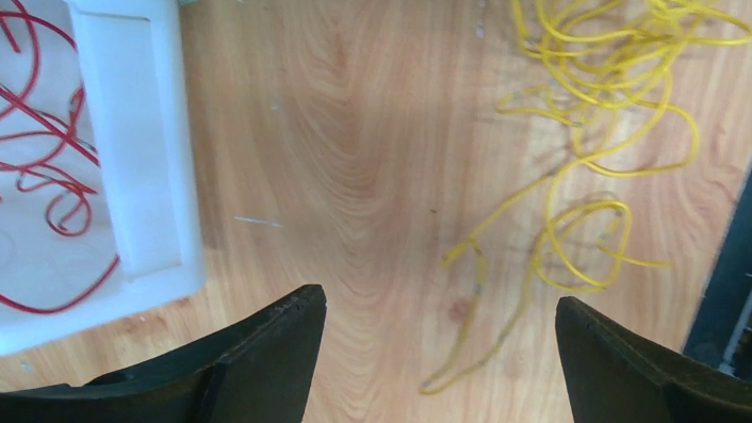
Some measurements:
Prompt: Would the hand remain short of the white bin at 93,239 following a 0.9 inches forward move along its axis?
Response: Yep

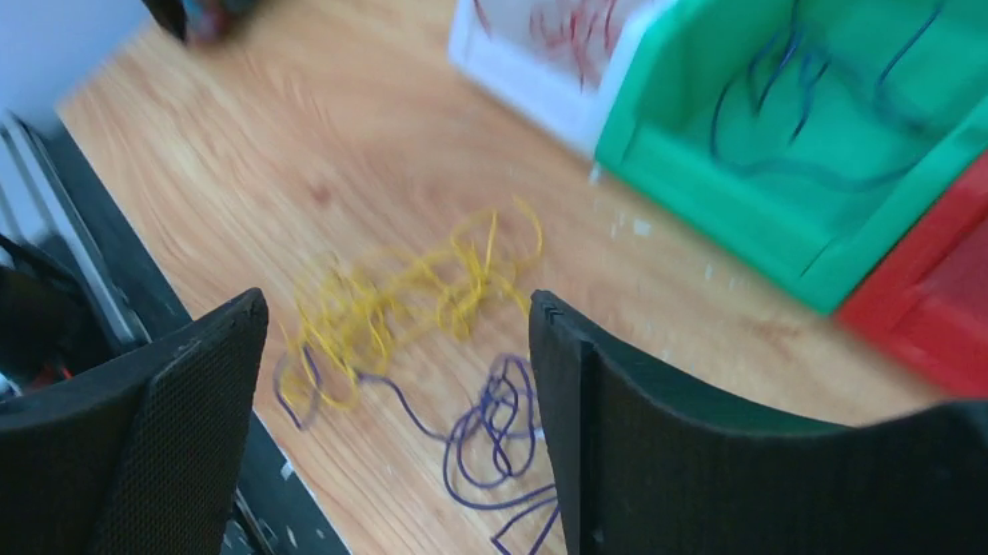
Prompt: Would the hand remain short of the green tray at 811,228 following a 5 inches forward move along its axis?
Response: Nope

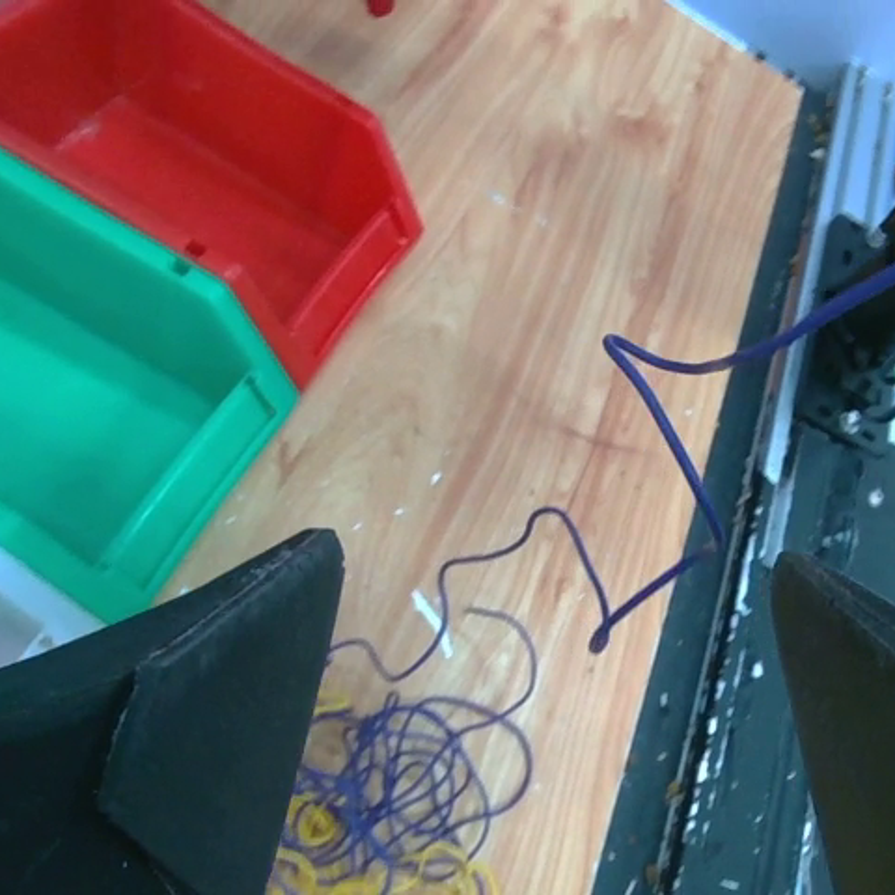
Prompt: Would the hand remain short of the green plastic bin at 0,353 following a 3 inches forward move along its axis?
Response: Yep

